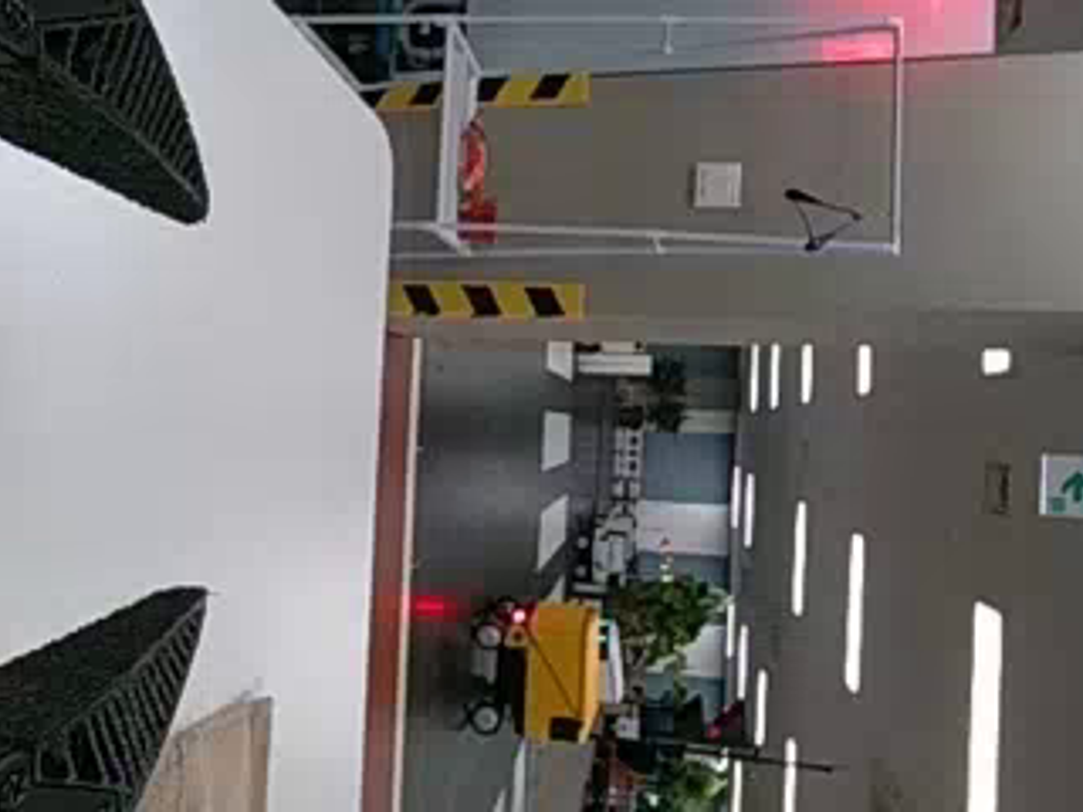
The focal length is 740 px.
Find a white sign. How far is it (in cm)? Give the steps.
Position in the image: (1077, 478)
Edge pixels: (1077, 458), (1077, 515)
Span in pixels = 515 − 458 = 57 px
Real span ≈ 20.9 cm
Distance from the camera = focal length × real span / span in pixels = 740 × 20.9 / 57 = 271.3 cm
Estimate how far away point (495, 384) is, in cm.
487.2
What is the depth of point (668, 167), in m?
2.085
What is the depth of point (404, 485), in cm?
313.8
